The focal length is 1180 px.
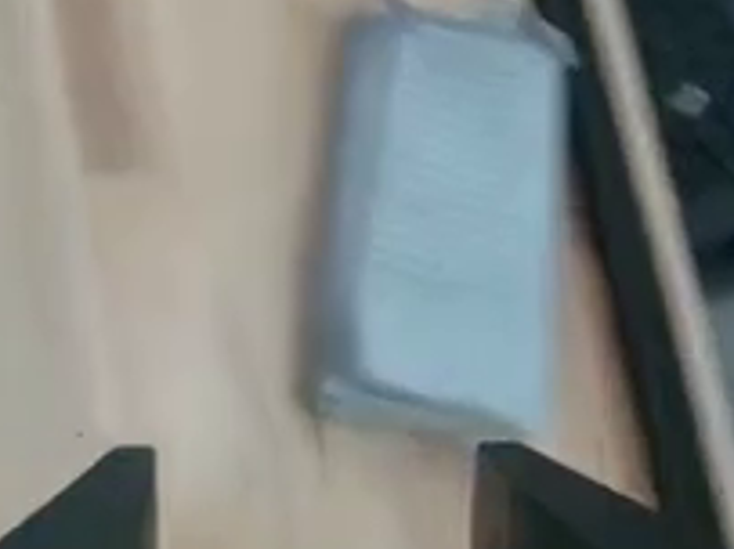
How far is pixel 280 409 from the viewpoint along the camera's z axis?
0.492 meters

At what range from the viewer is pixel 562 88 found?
54.5 centimetres

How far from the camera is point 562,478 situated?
0.097m

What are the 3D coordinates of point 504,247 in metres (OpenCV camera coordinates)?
(0.056, -0.012, 0.516)

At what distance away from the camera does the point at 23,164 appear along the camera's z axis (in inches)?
18.99

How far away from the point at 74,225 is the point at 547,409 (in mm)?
222

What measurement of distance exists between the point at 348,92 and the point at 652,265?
0.523ft

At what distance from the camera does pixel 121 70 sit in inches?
19.94

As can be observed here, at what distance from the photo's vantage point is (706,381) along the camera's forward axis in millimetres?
550

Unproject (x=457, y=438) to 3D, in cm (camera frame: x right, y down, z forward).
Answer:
(3.7, 7.1, 51.4)

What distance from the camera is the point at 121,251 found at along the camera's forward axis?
487 millimetres

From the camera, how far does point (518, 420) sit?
494 millimetres

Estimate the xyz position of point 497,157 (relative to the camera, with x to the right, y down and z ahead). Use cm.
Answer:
(5.4, -5.1, 52.6)

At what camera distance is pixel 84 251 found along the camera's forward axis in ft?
1.580
